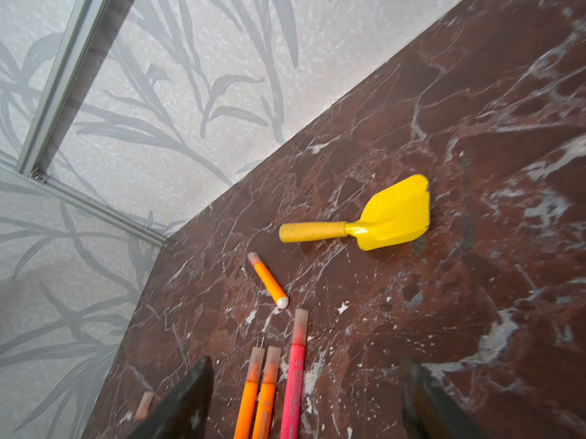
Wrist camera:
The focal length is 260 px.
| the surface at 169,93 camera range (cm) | 57.3 |
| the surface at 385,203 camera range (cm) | 28.4 |
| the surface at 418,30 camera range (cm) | 44.4 |
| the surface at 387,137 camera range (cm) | 35.6 |
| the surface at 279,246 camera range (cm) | 40.9 |
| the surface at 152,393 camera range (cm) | 45.9 |
